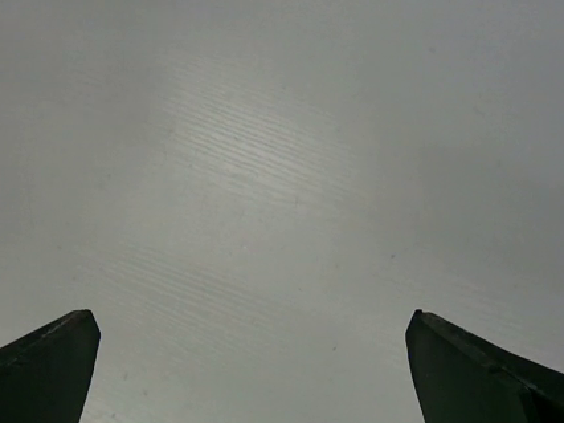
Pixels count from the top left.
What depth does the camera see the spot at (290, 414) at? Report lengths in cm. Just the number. 32
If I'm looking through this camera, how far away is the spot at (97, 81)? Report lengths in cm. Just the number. 38
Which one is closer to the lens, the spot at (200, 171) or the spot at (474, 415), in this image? spot at (474, 415)
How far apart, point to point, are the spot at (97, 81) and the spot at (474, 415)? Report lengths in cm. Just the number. 35
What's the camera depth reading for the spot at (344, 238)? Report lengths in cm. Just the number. 34
